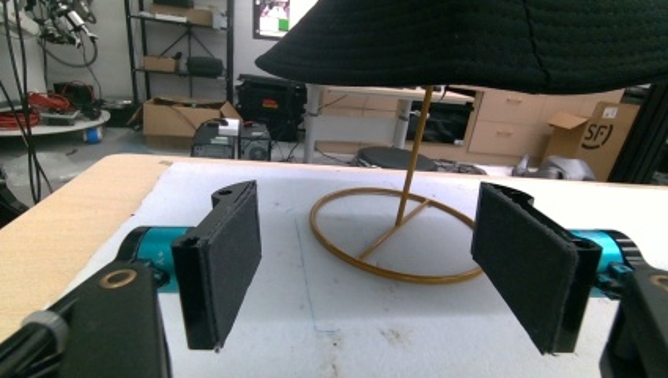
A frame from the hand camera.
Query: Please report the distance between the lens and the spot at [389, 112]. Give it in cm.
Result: approx. 249.7 cm
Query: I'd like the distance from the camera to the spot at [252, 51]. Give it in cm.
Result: approx. 284.0 cm
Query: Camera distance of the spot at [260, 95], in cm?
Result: approx. 256.4 cm
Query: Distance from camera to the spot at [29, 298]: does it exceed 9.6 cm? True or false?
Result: true
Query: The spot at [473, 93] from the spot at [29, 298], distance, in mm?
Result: approx. 2866 mm
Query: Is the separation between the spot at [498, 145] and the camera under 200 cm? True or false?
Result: false
